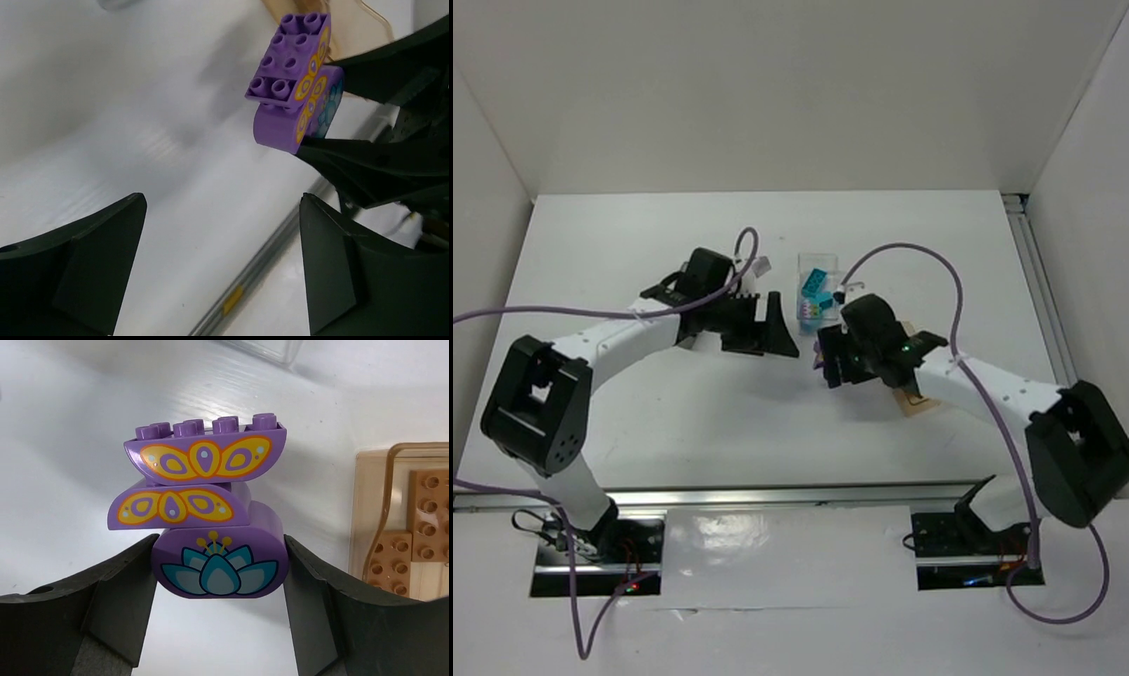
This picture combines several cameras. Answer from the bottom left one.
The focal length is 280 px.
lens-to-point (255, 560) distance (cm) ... 11.8
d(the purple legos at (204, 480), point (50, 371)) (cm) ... 18.8
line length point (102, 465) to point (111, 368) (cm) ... 7.2
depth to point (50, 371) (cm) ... 20.8
